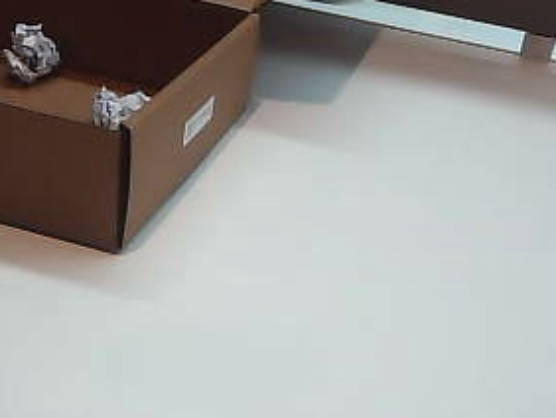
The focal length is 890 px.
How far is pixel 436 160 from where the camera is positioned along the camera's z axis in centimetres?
53.0

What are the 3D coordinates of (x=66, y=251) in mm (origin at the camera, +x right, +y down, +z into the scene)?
(-95, 19, 399)

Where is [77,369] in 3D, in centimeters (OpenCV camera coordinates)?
(-7.5, 6.0, 33.1)

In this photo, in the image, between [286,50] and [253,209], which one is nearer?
[253,209]

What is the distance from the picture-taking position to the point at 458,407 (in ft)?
1.117

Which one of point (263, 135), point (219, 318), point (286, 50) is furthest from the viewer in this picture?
point (286, 50)

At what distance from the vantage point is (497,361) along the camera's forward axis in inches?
14.52

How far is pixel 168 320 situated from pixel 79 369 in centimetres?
4.6

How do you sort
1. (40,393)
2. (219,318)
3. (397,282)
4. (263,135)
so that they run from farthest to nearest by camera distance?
(263,135), (397,282), (219,318), (40,393)

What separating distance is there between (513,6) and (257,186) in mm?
327

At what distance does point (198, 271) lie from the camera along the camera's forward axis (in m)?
0.399

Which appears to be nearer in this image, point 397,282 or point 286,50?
point 397,282

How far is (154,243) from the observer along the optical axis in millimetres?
414

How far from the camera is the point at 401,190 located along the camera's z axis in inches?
19.36

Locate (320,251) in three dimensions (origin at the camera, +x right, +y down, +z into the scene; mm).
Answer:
(20, 20, 427)

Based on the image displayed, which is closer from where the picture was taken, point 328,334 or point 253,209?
point 328,334

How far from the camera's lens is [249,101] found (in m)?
0.571

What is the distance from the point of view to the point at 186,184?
468mm

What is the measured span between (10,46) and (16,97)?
0.066m

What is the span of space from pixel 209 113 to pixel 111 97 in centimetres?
5.3

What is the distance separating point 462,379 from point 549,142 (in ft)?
0.864

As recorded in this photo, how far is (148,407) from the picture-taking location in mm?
318

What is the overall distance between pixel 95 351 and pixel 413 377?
0.410 feet
